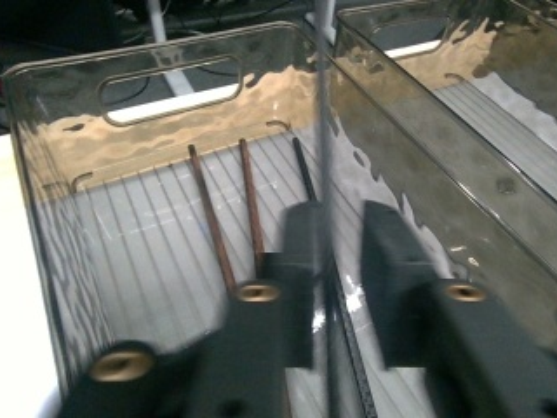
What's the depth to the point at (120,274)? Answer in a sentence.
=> The point at (120,274) sits 0.203 m from the camera.
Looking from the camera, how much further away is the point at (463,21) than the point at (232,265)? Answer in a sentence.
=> Subtracting the depth of the point at (232,265) from that of the point at (463,21) gives 0.093 m.
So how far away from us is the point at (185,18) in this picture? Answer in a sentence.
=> The range from the camera to the point at (185,18) is 1.649 m.
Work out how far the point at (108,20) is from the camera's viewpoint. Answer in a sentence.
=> From the lens, the point at (108,20) is about 1.129 m away.
